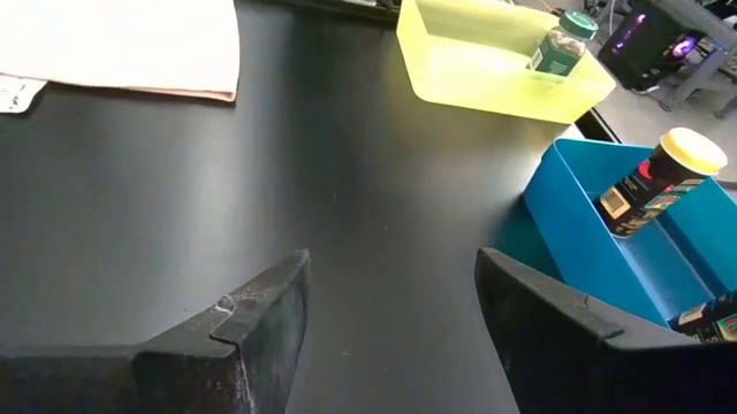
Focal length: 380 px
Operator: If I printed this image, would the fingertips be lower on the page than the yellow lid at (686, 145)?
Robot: yes
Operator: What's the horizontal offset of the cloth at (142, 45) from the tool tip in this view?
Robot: 23.0 cm left
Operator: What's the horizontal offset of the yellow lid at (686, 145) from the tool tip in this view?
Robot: 25.9 cm right
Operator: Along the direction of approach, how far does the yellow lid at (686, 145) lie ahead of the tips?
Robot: ~21.7 cm
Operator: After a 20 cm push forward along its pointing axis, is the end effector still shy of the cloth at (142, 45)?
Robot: yes
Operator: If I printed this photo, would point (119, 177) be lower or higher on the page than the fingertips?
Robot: higher
